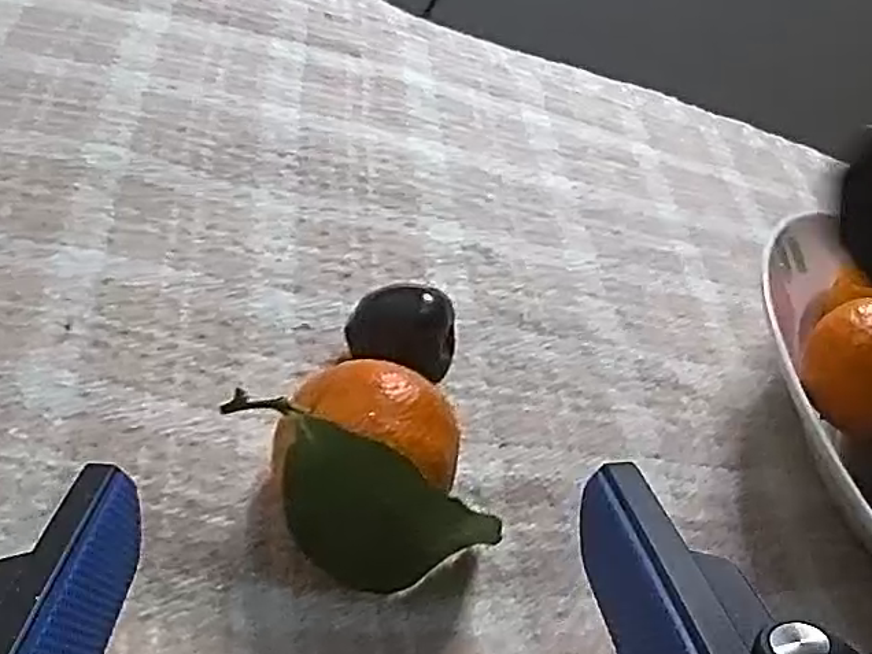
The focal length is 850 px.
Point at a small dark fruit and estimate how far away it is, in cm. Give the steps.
Pixel: (405, 321)
Edge pixels: (355, 309), (454, 342)
Size in the image = sqrt((454 - 355)^2 + (342 - 309)^2) = 104 px
Real size ≈ 2.4 cm
Distance from the camera = focal length * real size / size in the image = 850 * 2.4 / 104 = 19.6 cm
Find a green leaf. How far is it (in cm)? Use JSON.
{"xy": [366, 513], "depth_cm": 14.5}
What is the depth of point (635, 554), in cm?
9.4
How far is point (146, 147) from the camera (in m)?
0.227
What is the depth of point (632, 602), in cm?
9.4
